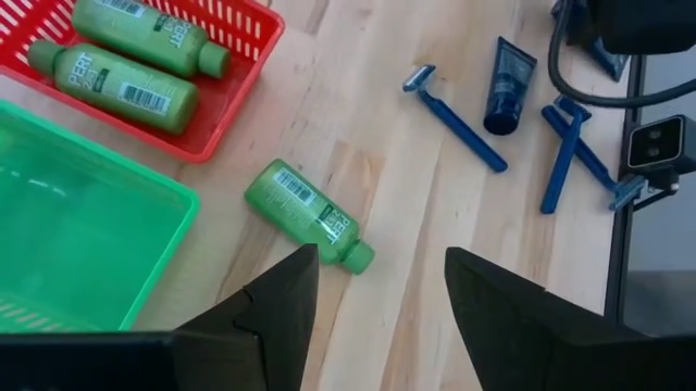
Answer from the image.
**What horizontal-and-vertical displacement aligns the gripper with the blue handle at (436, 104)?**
Right 6.2cm and up 2.9cm.

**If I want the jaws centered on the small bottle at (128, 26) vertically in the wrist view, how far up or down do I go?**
Up 8.4cm.

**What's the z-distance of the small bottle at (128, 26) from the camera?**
22.9cm.

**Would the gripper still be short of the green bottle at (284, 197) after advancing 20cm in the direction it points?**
No.

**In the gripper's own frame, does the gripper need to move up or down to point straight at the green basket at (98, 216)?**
Down.

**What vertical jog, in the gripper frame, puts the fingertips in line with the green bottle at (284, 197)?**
Down 2.4cm.

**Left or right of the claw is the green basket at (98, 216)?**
Left.

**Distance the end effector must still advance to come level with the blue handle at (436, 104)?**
21.2cm.

